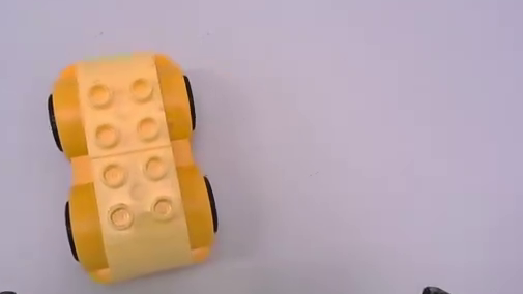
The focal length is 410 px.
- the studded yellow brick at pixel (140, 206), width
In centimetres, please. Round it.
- Around 5 centimetres across.
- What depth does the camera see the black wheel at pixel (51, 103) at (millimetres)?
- Around 167 millimetres.
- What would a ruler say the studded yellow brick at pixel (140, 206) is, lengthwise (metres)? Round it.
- 0.09 metres end to end.
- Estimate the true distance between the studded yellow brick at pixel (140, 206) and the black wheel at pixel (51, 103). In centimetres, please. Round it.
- 6 centimetres or so.
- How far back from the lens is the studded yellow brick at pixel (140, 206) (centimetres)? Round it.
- I'd estimate 15 centimetres.
